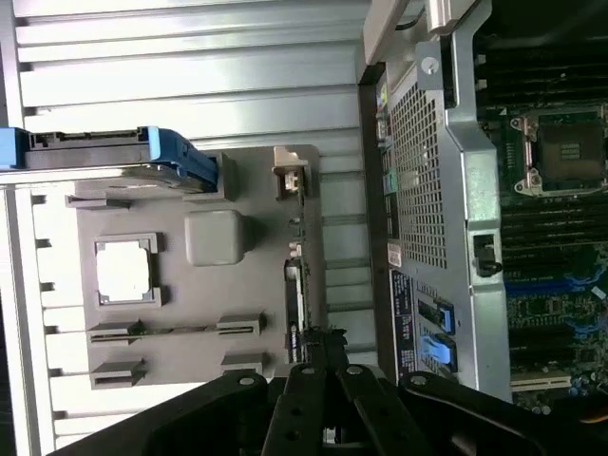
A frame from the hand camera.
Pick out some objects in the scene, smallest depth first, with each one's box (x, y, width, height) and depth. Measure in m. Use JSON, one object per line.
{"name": "silver computer server chassis", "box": [388, 0, 122, 400], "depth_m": 0.193}
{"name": "gray square block", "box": [185, 210, 60, 56], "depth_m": 0.194}
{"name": "green motherboard", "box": [480, 105, 128, 308], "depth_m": 0.323}

